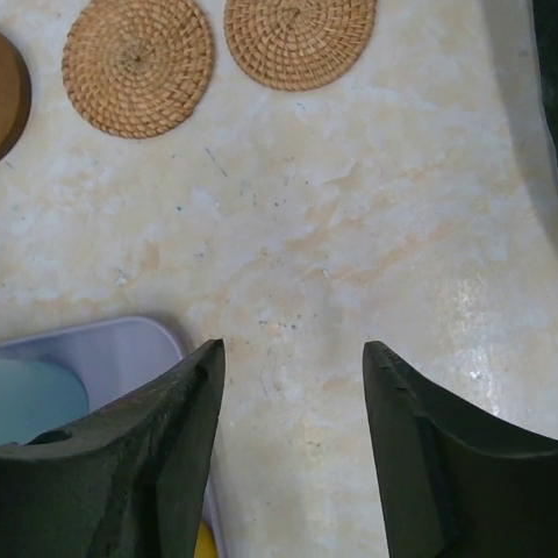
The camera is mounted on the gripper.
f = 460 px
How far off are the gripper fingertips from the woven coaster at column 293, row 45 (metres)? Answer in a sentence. The woven coaster at column 293, row 45 sits 0.222 meters from the gripper's fingertips.
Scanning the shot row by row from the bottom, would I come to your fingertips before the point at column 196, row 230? Yes.
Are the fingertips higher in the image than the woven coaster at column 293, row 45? No.
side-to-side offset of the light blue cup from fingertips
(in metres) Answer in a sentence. The left/right gap between the gripper fingers and the light blue cup measures 0.150 meters to the left.
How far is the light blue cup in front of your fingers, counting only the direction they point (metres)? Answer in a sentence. Counting only the direction the gripper points, the light blue cup is ahead of the jaw tips by 0.022 meters.
